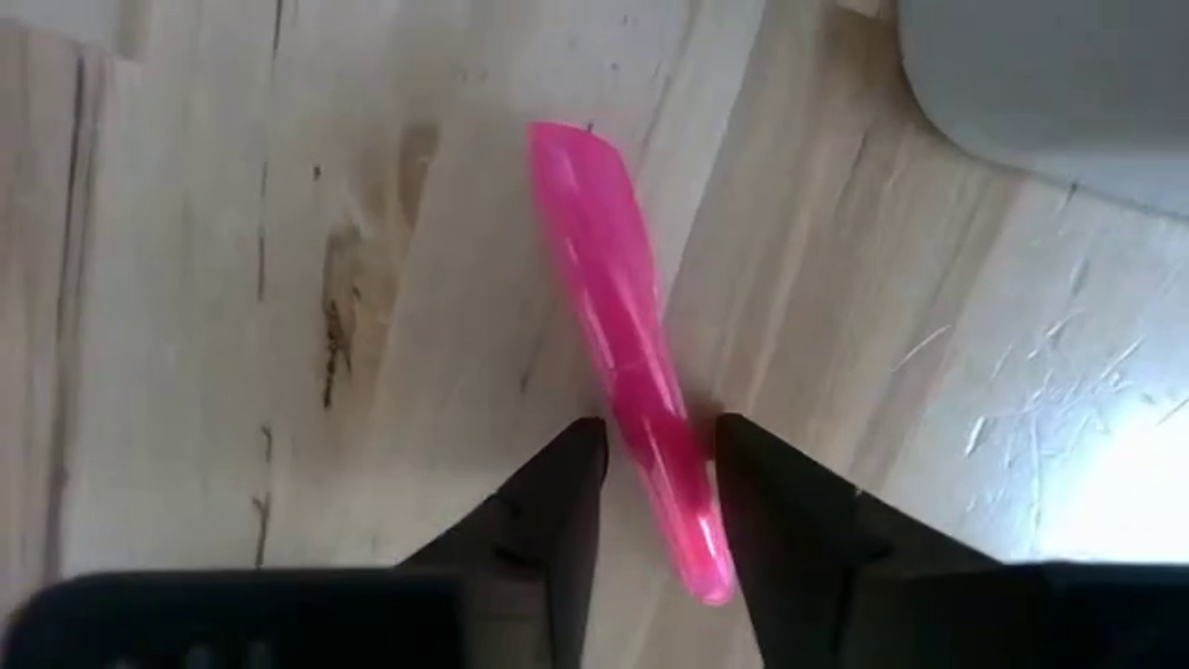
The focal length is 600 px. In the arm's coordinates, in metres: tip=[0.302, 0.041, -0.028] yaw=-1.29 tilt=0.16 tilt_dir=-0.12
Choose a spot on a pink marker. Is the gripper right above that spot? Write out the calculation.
Pink marker: pixel (623, 300)
Spot straight below the gripper: (660, 439)
Error right in the image ≈ -0.008 m
Error up in the image ≈ 0.028 m
Image right, in the arm's axes = (cos(yaw), sin(yaw)) = (cos(-1.29), sin(-1.29)) = (0.277, -0.961)
Image up, in the arm's axes = (-sin(yaw), cos(yaw)) = (0.961, 0.277)
Move = error right · image right + error up · image up = -0.008 · (0.277, -0.961) + 0.028 · (0.961, 0.277) = (0.025, 0.015) m
New position = tip + move = (0.302, 0.041) + (0.025, 0.015) = (0.327, 0.056) m
Length of the move = √(0.025² + 0.015²) = 0.029 m
Lined up (within 0.02 m)? 0.029 ≥ 0.02, so no
